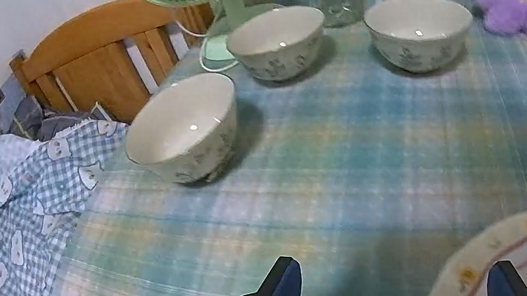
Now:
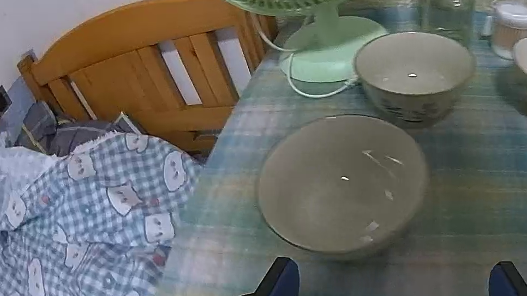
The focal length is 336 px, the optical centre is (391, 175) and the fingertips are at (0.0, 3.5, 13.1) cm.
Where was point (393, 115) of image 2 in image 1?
[256, 76]
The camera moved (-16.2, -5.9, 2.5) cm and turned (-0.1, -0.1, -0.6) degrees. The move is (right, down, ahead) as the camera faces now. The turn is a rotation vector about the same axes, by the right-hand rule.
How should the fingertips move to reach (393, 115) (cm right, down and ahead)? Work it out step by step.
Same point in image 1: (256, 76)
Lens distortion: too large to triangulate
Depth ≈ 34.4 cm
Right of the camera = (x − centre x) × depth / focal length = (393 − 391) × 34.4 / 336 = 0.2 cm
Down from the camera = (y − centre y) × depth / focal length = (115 − 175) × 34.4 / 336 = -6.1 cm
From the fingertips = (right, down, depth) − fingertips = (0.2, -6.1, 34.4) − (0.0, 3.5, 13.1) = (0.2, -9.6, 21.3) cm
Between the fingers? no
